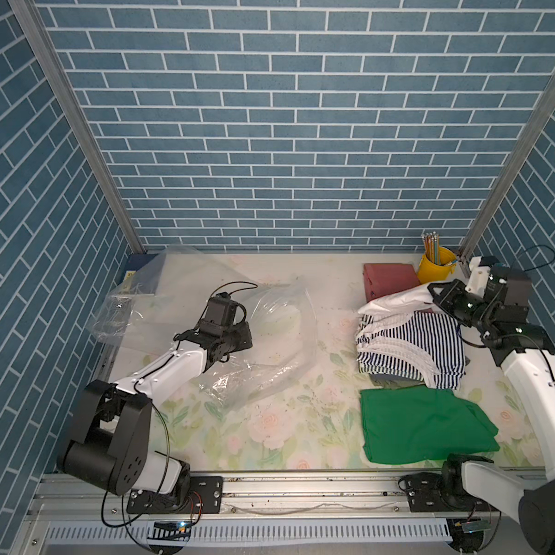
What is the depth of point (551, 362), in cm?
50.3
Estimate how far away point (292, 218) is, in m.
1.154
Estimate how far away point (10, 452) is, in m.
0.686
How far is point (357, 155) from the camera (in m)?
0.977
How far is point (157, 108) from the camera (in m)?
0.876
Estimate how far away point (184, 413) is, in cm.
86.8
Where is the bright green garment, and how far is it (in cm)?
(404, 423), 84.9 cm
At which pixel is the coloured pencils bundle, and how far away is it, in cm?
(431, 240), 104.3 cm
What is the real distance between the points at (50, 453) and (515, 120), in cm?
143.8
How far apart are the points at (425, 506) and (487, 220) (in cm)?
87.8
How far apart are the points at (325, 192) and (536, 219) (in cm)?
58.3
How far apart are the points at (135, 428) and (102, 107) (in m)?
0.827
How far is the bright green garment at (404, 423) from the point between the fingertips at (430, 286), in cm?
35.1
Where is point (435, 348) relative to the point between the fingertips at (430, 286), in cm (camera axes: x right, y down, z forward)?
6.1, 16.8, 11.5
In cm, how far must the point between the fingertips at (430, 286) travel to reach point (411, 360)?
21.9
